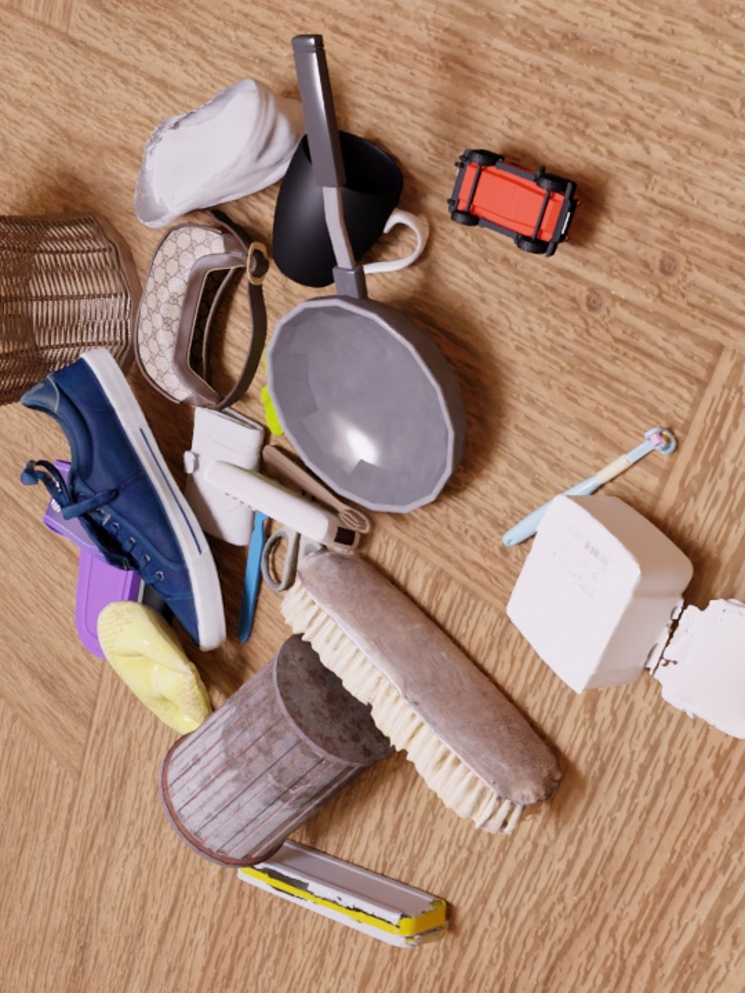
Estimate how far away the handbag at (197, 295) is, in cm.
108.9
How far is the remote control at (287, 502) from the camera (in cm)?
104.5
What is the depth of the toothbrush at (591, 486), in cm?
87.1
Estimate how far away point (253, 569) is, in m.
1.127
